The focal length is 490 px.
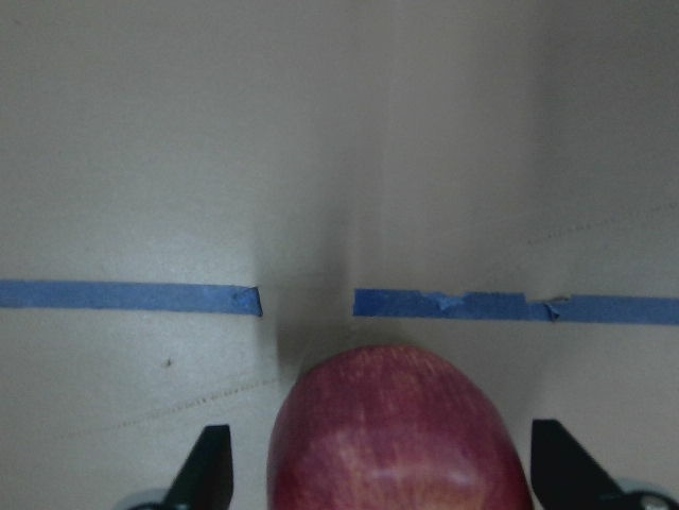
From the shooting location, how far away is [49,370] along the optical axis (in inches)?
6.93

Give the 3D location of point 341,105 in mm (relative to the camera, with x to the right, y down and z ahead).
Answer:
(0, -48, 160)

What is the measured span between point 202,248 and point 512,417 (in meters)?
0.127

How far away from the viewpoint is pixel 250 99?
159 mm

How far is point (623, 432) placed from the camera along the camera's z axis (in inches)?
7.15

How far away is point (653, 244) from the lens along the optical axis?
16.8cm

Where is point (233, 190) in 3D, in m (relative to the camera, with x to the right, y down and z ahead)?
(-0.036, -0.021, 0.164)

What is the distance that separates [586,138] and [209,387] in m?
0.155

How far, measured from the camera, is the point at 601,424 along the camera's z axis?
0.593ft

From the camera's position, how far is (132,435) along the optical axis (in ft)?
0.594

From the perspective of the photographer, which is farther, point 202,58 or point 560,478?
point 202,58

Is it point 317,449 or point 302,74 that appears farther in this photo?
point 302,74

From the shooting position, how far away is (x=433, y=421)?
133 millimetres

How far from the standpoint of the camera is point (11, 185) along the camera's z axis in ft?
0.537

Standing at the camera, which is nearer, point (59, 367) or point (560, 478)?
point (560, 478)

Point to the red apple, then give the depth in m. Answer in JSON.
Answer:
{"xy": [397, 436], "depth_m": 0.130}

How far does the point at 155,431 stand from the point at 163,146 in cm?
10.3

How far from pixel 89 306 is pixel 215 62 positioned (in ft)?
0.307
